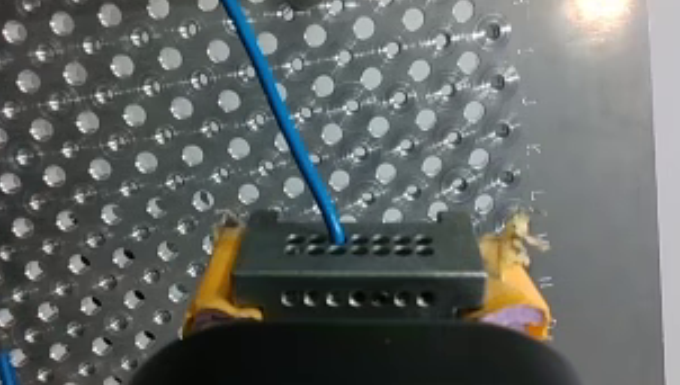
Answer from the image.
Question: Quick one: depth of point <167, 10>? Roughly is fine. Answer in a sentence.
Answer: The depth is 11 inches.

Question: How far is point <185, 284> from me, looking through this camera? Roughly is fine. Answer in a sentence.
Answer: It's 12 inches away.

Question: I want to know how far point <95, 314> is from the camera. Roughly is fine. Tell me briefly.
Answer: 12 inches or so.

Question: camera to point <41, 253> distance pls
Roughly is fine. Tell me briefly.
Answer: 12 inches, roughly.

